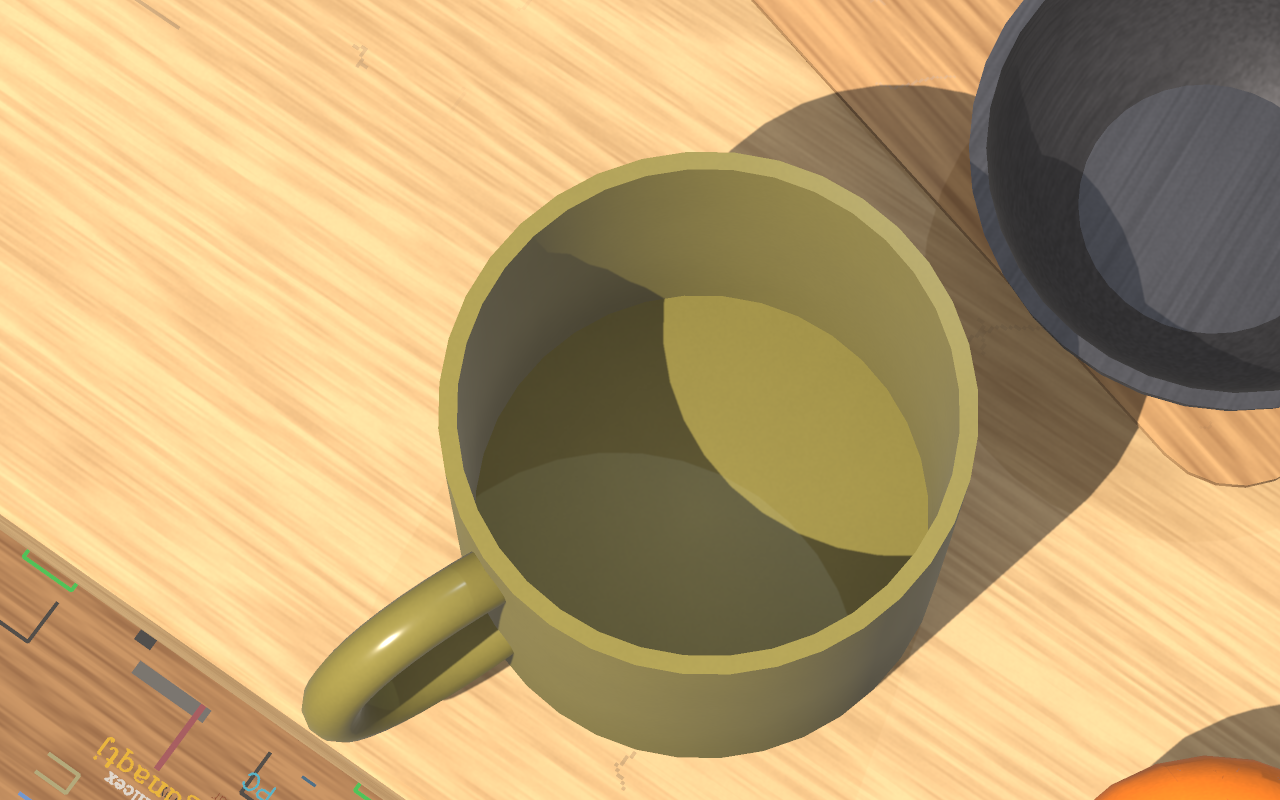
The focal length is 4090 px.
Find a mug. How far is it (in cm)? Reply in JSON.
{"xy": [684, 465], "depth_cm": 72.9}
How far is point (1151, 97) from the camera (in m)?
0.74
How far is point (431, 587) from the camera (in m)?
0.66
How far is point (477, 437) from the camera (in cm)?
71.1
